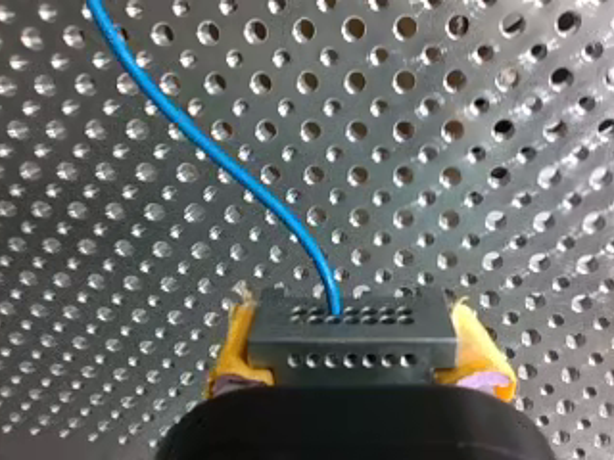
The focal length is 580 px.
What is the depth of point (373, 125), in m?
0.251
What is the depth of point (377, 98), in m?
0.246
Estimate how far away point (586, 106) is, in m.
0.235
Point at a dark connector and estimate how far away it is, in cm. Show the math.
Pixel: (352, 321)
Endpoints: (248, 336), (455, 336)
Apparent span = 455 - 248 = 207 px
Real span ≈ 4.2 cm
Distance from the camera = focal length × real span / apparent span = 580 × 4.2 / 207 = 11.8 cm
